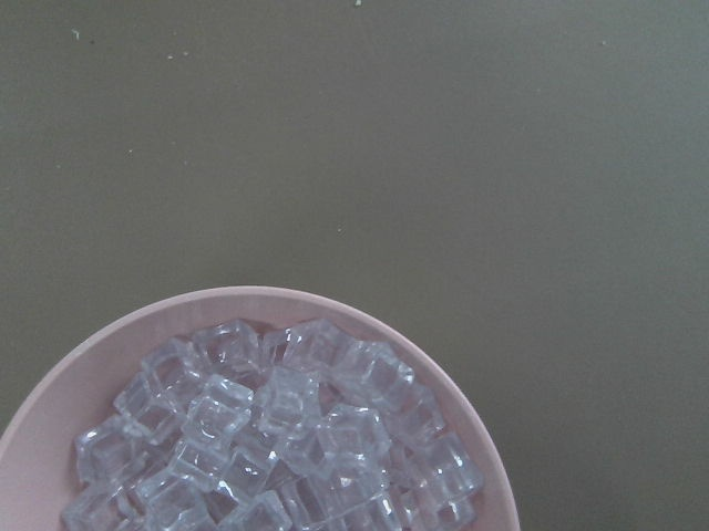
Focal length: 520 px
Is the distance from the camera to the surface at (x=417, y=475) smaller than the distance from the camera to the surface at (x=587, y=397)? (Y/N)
Y
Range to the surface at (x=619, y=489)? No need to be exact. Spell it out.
Two hundred eighty millimetres
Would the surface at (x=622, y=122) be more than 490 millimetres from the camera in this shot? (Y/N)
N
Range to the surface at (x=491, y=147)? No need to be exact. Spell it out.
Three hundred nine millimetres
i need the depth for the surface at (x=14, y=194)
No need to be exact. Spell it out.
Three hundred one millimetres
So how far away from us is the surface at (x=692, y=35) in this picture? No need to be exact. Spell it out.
Three hundred twenty-one millimetres
